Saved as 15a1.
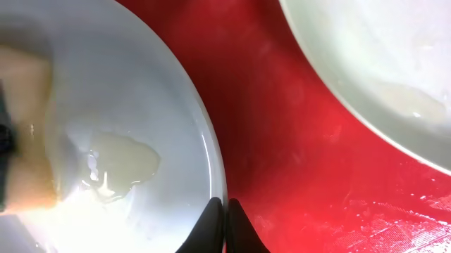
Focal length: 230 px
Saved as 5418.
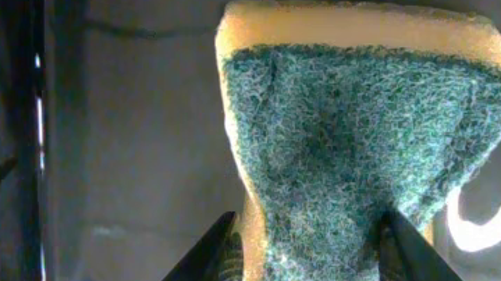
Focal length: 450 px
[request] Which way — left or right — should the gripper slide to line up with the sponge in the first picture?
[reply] left
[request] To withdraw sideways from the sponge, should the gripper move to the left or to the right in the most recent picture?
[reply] left
